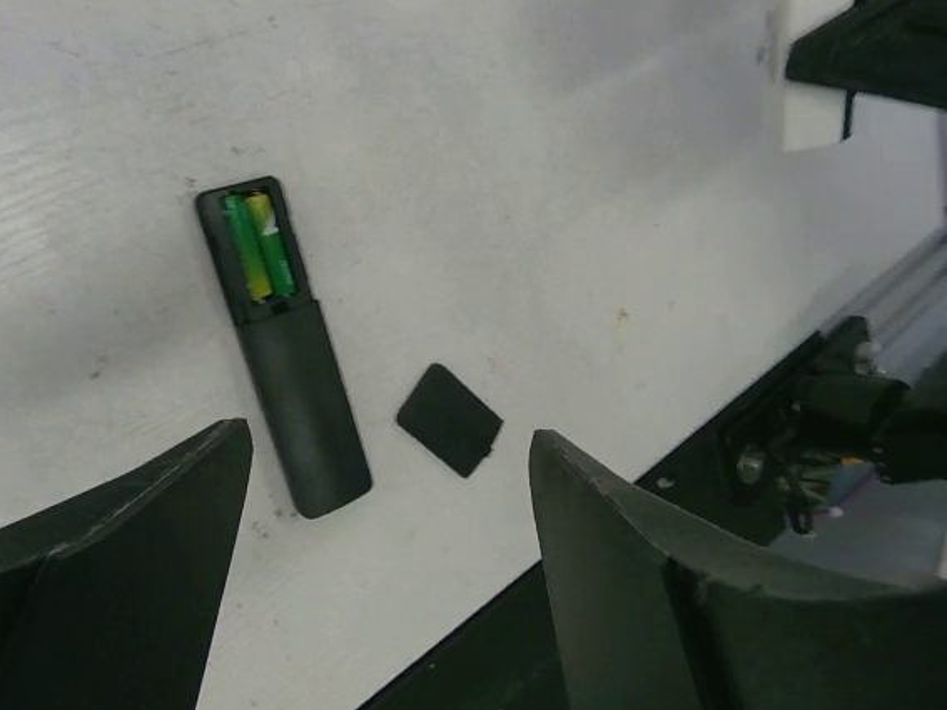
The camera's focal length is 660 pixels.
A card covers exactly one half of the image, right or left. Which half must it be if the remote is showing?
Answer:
right
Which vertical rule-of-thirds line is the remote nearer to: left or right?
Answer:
left
